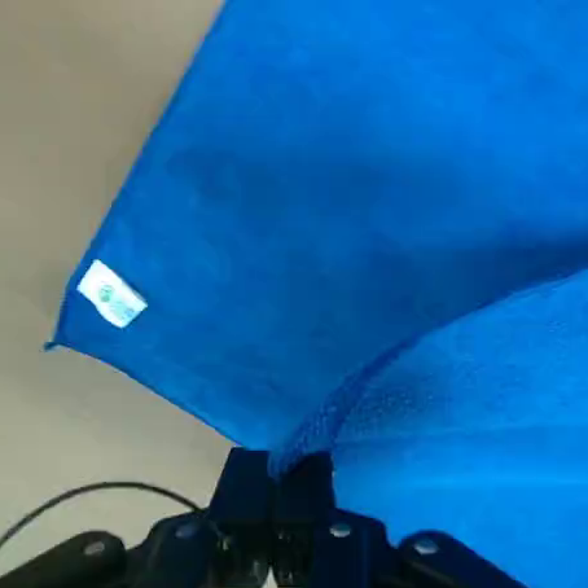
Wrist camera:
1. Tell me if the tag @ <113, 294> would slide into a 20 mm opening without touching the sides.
no
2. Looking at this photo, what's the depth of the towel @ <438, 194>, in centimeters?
22.1
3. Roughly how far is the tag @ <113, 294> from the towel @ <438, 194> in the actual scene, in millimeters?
175
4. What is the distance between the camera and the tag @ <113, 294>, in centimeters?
26.9
